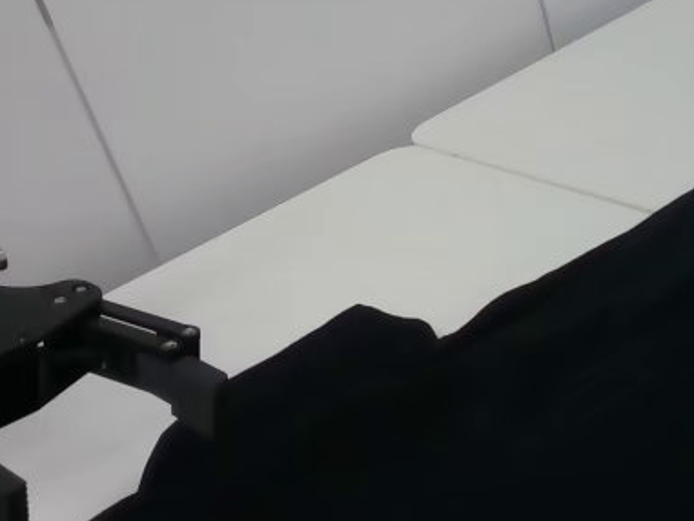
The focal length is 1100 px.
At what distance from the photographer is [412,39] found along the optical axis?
0.893 meters

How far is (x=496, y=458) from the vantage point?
47.4 centimetres

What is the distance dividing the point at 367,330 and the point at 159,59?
1.042 ft

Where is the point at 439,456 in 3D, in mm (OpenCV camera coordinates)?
(41, 85, 487)

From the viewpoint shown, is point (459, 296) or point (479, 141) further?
point (479, 141)

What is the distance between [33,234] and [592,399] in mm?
476

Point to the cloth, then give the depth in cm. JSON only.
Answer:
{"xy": [623, 445], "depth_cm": 45.5}

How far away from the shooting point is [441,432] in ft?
1.644

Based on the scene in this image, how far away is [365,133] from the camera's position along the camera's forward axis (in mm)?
902

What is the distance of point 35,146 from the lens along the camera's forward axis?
31.31 inches

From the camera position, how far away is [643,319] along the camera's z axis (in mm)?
528

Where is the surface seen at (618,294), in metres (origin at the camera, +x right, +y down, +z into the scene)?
(0.136, 0.017, 0.556)

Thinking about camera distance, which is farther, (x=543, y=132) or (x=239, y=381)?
(x=543, y=132)

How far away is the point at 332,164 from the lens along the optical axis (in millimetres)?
899

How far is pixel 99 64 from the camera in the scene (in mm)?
796

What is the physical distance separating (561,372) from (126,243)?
1.419 feet

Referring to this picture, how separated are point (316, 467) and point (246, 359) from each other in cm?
13.3

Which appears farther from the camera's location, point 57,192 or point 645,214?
point 57,192
